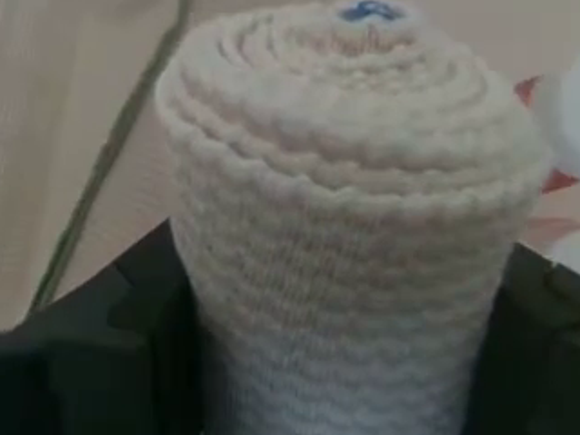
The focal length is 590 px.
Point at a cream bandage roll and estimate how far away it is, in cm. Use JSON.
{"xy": [347, 174], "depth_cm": 5.9}
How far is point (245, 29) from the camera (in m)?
0.075
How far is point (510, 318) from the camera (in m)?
0.064
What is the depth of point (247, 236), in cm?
6.3
